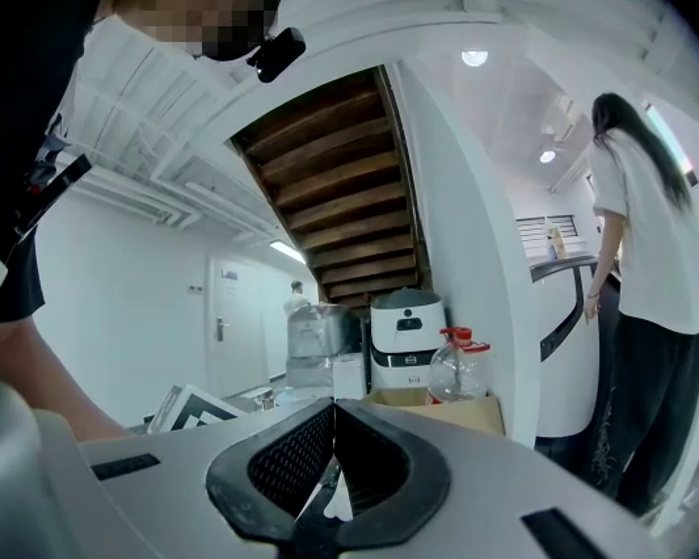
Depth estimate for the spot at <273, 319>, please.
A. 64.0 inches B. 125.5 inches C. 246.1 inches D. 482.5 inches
B.
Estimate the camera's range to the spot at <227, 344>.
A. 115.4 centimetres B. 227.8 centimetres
B.
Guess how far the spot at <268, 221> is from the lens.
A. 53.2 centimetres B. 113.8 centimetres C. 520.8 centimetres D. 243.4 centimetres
D.
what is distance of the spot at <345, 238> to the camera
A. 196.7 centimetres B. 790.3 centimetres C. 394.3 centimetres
A.
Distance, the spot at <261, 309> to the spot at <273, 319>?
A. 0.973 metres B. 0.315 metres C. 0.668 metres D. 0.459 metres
B.
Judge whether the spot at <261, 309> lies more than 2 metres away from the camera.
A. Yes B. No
A.
